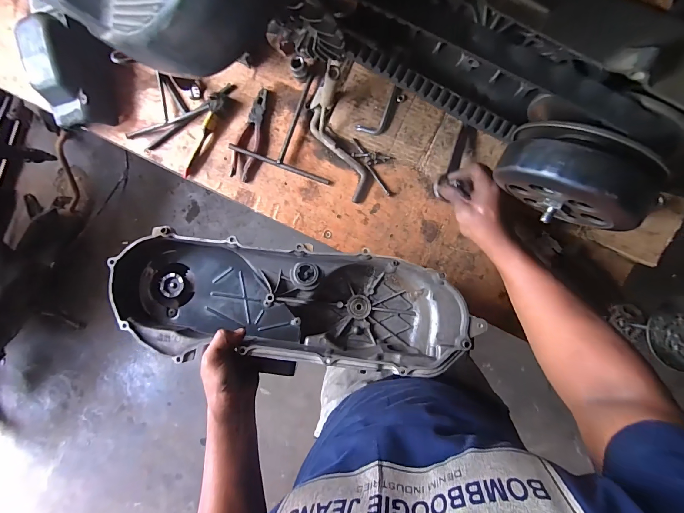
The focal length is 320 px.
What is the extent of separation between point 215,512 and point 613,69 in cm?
54.8

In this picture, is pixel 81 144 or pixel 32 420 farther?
pixel 32 420

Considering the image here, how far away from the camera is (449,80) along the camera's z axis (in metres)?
0.343

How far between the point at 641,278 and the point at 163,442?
6.376ft

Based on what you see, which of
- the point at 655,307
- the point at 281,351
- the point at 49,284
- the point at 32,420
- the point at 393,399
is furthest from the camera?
the point at 32,420

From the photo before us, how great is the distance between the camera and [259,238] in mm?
1345

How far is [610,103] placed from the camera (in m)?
0.220

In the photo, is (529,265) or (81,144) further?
(81,144)

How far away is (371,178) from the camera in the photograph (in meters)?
0.561

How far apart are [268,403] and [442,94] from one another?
4.367 ft

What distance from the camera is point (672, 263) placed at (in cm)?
114.2

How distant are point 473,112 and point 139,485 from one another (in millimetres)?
2087

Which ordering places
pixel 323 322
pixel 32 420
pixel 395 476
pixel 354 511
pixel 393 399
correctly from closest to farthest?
pixel 354 511
pixel 395 476
pixel 393 399
pixel 323 322
pixel 32 420

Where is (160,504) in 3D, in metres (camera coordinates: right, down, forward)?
(-0.794, 1.084, 1.423)

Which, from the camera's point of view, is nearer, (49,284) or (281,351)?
(281,351)

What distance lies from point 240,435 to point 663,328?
1.171 meters

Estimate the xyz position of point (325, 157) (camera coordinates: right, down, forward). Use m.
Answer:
(-0.030, -0.176, 0.575)

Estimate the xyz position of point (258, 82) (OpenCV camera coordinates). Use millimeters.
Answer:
(-152, -315, 590)

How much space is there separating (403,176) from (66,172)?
5.255 ft

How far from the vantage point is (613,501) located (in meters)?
0.198

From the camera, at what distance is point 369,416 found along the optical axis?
0.358m

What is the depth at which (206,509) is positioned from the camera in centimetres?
37.5

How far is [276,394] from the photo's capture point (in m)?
1.349
